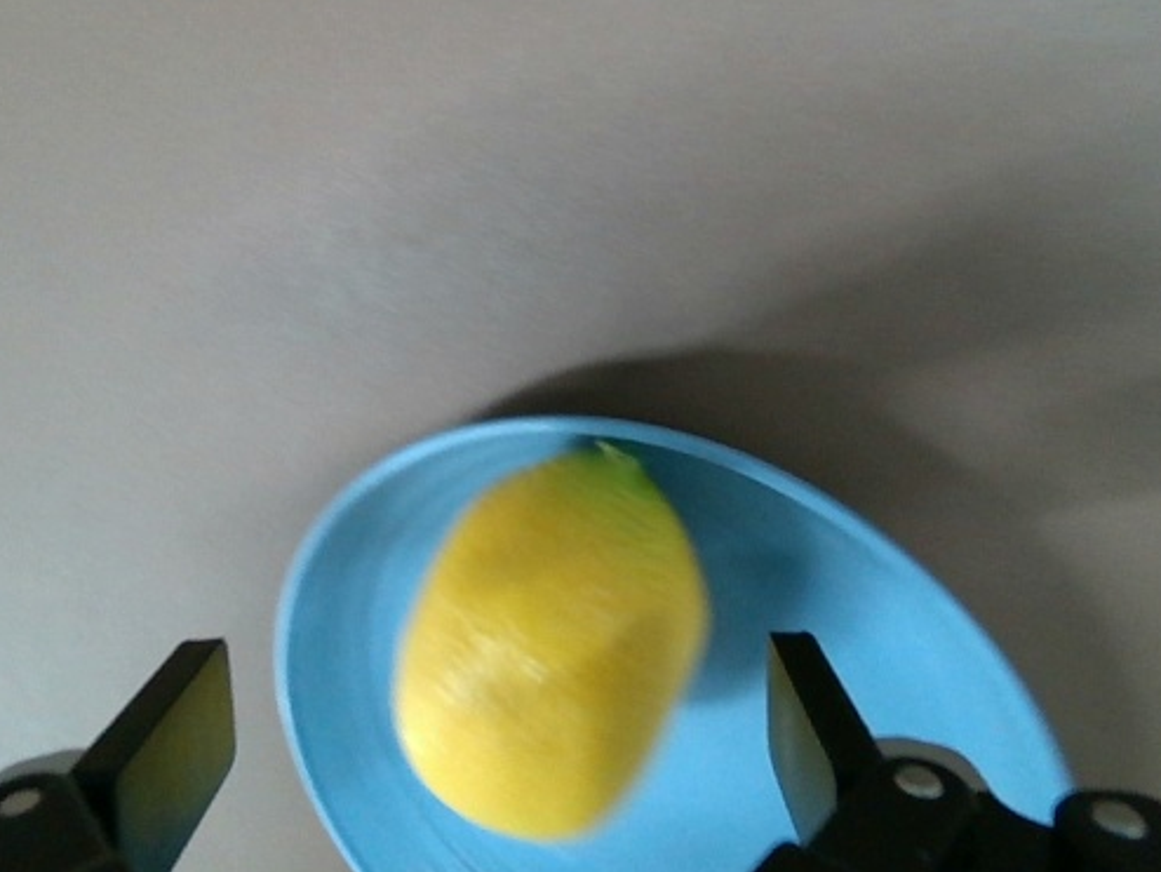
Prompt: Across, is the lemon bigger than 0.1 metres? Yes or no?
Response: no

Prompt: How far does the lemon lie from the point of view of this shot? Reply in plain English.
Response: I'd say 0.172 metres.

